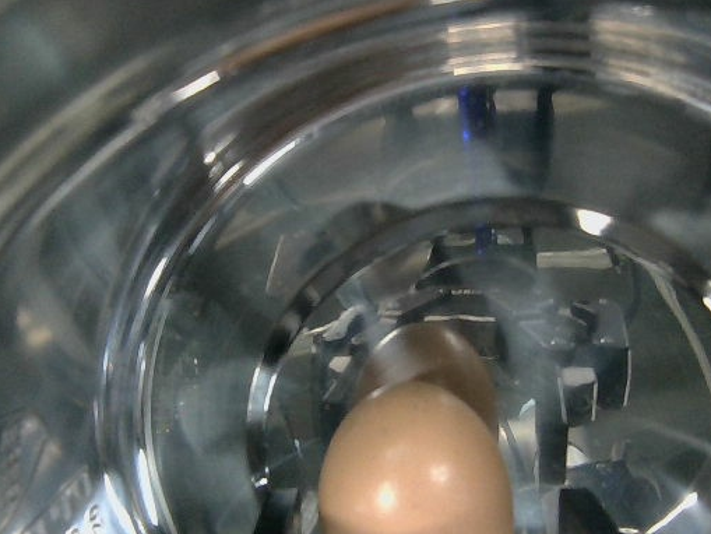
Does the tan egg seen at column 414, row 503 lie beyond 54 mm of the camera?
yes
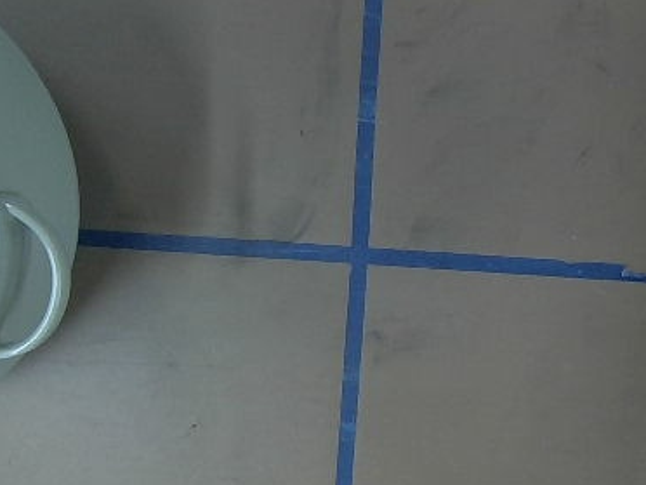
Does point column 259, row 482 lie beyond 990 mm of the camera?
no
